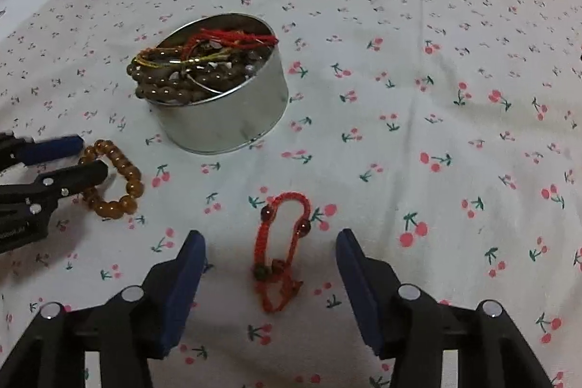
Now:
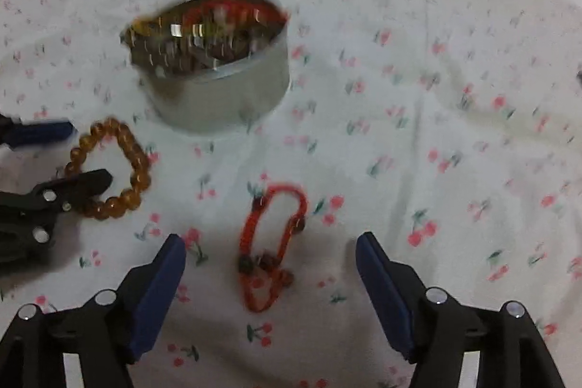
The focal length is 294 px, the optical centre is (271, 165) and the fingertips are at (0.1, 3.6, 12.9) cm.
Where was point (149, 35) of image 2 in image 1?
[153, 66]
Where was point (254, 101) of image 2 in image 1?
[254, 119]
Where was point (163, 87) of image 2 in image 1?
[170, 113]
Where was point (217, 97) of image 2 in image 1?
[220, 118]
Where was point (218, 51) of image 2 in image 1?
[217, 75]
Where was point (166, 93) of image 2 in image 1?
[174, 118]
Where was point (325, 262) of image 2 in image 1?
[323, 266]
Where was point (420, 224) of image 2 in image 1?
[413, 225]
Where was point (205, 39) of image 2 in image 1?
[204, 65]
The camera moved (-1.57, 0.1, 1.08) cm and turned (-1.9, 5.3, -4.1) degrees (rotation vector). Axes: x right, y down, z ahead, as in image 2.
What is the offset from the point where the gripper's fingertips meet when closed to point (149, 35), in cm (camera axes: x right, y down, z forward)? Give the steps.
In image 1: (153, 66)
Lens distortion: too large to triangulate
Depth: about 14.1 cm
Right of the camera: about -6.7 cm
Down from the camera: about -7.2 cm
Offset = (right, down, depth) - fingertips = (-6.7, -7.2, 14.1) - (0.1, 3.6, 12.9) = (-6.8, -10.8, 1.2) cm
Is that point where the fingertips would close? no
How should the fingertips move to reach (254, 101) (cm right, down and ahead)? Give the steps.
In image 1: (254, 119)
Lens distortion: small
With the camera's turn undone = (254, 119) rotated by (1.9, -5.3, 4.1) degrees = (230, 106)
Shift in x = 230 - 254 = -24 px
Pixels from centre = 230 - 271 = -41 px
Depth = (focal length * move right - pixels from centre * move ahead) / shift = (294 * (-1.57) - (-41) * 1.08) / (-24) = (-461.58 - (-44.28)) / (-24) = -417.3 / (-24) = 17.4 cm
Right of the camera = (x - centre x) * depth / focal length = (254 - 271) * 17.4 / 294 = -1.0 cm
Down from the camera = (y - centre y) * depth / focal length = (101 - 165) * 17.4 / 294 = -3.8 cm
Offset = (right, down, depth) - fingertips = (-1.0, -3.8, 17.4) - (0.1, 3.6, 12.9) = (-1.1, -7.4, 4.5) cm
Is that point where the fingertips would close? no
